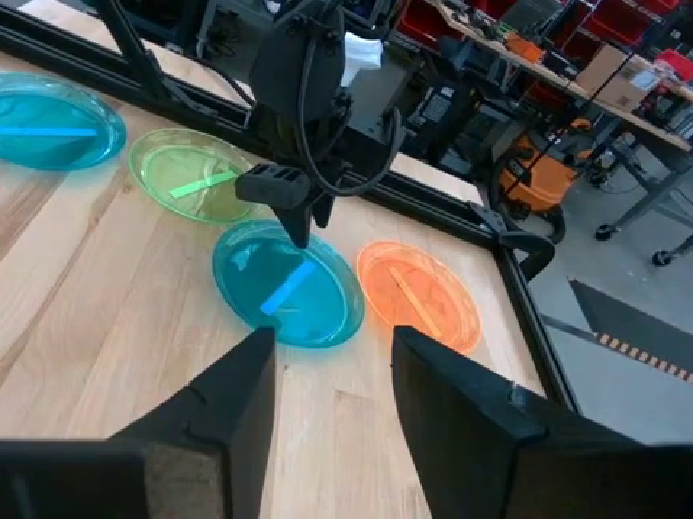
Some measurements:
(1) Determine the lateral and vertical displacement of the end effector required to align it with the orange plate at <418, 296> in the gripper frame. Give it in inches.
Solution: The sideways and vertical offset from the gripper's axis to the orange plate at <418, 296> is 5.4 inches right and 6.5 inches down.
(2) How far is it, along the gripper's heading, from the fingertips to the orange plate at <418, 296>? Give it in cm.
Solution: 38.6 centimetres forward.
